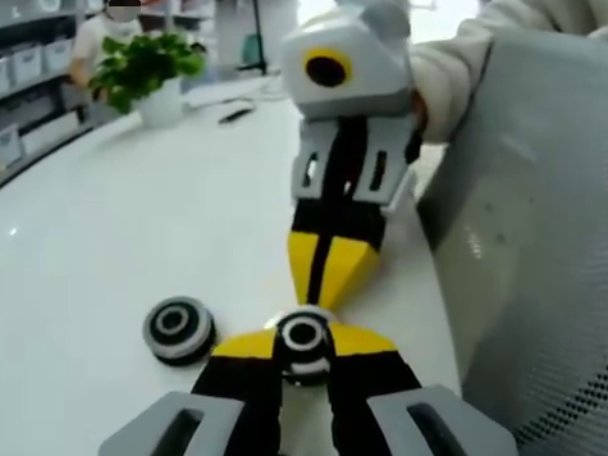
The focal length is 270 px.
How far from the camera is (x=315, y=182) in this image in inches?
6.57

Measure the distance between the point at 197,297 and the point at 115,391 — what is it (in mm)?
88

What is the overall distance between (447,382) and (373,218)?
0.325 feet

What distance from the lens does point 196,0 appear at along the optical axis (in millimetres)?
2831

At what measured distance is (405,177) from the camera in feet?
0.470

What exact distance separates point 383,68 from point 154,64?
2.287 ft

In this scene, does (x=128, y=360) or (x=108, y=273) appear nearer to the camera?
(x=128, y=360)

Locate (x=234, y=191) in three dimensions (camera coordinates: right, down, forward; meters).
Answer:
(-0.076, -0.039, 0.291)

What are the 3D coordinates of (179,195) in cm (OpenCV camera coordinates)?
(-14.6, -3.6, 29.5)

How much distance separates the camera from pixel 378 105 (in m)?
0.139

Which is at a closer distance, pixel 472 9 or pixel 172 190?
pixel 172 190

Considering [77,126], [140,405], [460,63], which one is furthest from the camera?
[77,126]

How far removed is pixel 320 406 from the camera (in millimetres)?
111

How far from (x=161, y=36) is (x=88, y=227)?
2.100 ft

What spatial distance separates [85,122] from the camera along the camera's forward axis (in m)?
1.804

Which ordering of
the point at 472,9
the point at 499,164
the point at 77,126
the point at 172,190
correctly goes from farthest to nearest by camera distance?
the point at 472,9 > the point at 77,126 > the point at 172,190 > the point at 499,164

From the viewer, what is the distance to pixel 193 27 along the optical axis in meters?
3.050

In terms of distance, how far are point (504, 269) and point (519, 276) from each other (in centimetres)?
1.4

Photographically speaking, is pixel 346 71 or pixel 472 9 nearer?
pixel 346 71

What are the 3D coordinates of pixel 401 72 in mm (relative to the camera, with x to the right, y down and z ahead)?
(49, -76, 113)

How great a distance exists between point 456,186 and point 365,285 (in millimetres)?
124

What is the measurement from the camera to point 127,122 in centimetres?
87.6

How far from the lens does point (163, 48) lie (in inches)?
21.23
